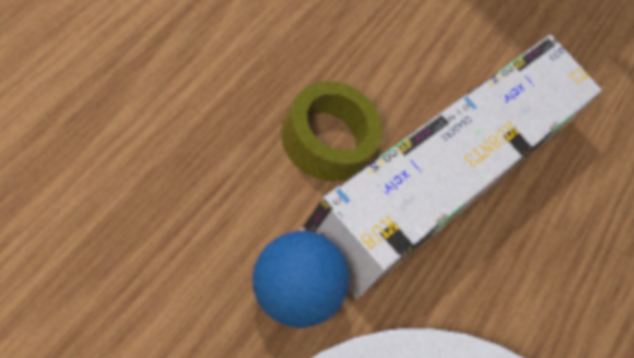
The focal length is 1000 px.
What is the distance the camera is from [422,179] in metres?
0.47

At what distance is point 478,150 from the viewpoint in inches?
19.41

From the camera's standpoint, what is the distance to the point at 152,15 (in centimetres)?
51.5

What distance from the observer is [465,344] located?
0.46 metres

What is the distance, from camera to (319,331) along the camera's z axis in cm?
46.3

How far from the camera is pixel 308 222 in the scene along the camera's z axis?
47.2cm
